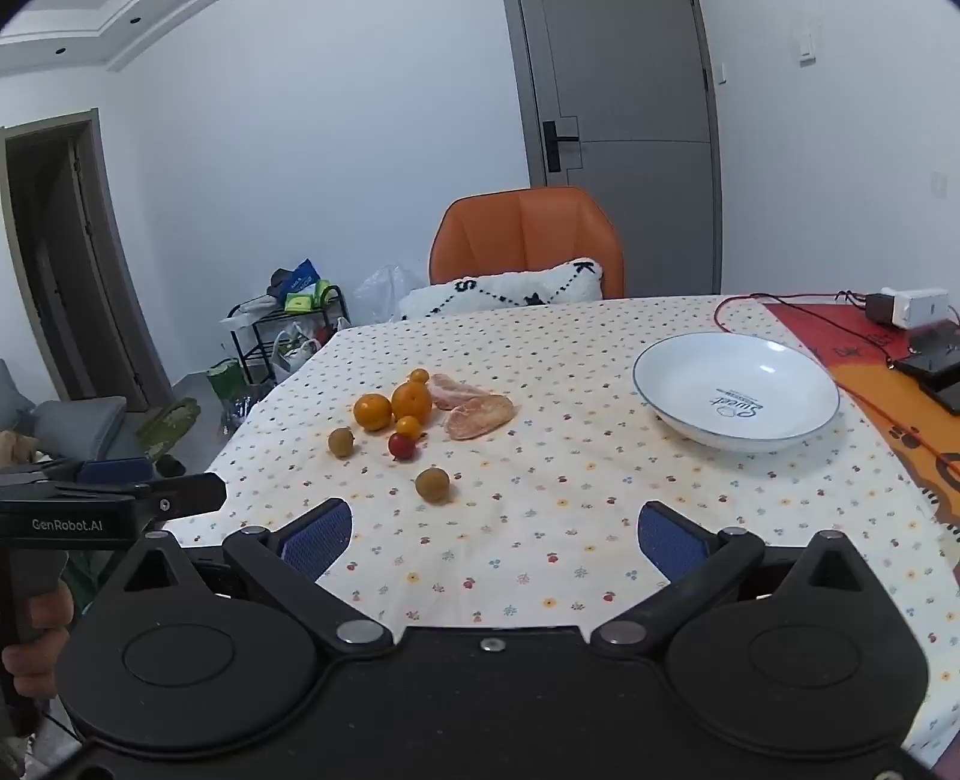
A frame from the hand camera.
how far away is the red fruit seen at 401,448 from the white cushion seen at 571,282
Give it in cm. 73.4
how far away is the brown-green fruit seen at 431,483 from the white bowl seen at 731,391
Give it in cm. 30.7
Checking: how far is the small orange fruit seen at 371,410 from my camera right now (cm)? 43.9
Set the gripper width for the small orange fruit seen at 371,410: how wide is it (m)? 0.040
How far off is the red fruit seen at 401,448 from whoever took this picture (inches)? 15.5
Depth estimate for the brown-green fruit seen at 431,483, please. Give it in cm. 34.3
